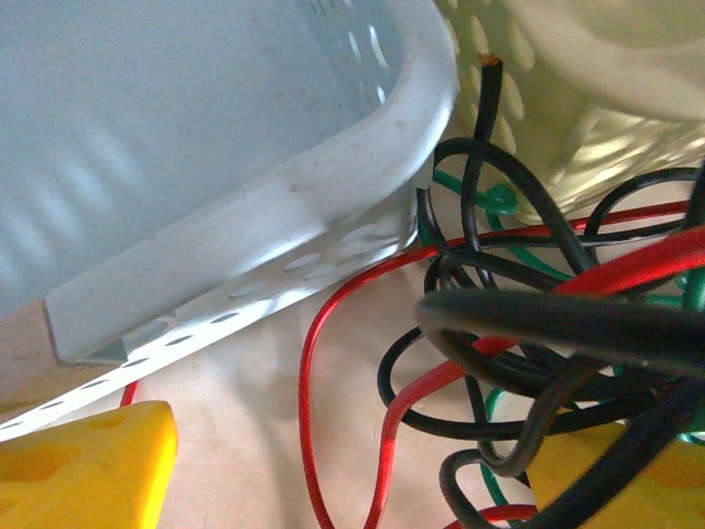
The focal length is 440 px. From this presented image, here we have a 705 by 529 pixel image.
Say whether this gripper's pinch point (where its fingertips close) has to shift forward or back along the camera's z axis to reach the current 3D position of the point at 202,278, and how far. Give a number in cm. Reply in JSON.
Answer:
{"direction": "back", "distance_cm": 3.7}

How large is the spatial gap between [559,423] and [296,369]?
79mm

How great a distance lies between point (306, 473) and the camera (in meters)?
0.124

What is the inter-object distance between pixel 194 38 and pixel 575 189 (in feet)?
0.489

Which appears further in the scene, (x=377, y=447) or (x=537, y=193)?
(x=377, y=447)

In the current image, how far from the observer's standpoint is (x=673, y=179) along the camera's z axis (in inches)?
4.29

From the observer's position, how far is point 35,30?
189mm

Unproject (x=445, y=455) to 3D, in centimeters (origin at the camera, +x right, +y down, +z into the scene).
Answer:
(2.8, 5.2, 12.1)

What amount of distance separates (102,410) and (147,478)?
77mm

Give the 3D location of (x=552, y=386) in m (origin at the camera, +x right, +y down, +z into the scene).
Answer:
(0.030, 0.017, 0.063)

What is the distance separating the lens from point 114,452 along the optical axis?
7.2 centimetres

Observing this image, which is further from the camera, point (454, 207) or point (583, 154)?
point (454, 207)

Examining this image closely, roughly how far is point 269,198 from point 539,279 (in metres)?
0.058

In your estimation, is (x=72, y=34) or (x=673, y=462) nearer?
(x=673, y=462)

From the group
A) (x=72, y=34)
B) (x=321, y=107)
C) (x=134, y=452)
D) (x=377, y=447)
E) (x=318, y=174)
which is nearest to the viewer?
(x=318, y=174)

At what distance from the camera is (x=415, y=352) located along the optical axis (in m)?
0.128

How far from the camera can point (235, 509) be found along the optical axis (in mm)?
130

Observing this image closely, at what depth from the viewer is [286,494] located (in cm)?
12.8

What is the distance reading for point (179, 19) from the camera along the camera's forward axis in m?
0.172

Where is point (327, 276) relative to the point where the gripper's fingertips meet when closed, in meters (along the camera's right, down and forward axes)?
(-0.006, -0.032, 0.025)

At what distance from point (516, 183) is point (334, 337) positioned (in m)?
0.073

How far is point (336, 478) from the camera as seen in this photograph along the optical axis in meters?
0.126

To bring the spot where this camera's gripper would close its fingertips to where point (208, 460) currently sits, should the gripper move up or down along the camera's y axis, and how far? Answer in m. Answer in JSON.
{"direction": "down", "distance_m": 0.026}

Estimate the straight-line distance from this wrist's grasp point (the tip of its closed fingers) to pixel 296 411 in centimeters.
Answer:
4.3

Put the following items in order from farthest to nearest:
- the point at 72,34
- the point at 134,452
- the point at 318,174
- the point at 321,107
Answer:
the point at 72,34 > the point at 321,107 > the point at 134,452 > the point at 318,174

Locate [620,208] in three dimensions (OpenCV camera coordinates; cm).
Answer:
(7.9, -1.7, 12.4)

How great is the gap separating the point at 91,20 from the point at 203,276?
0.188 meters
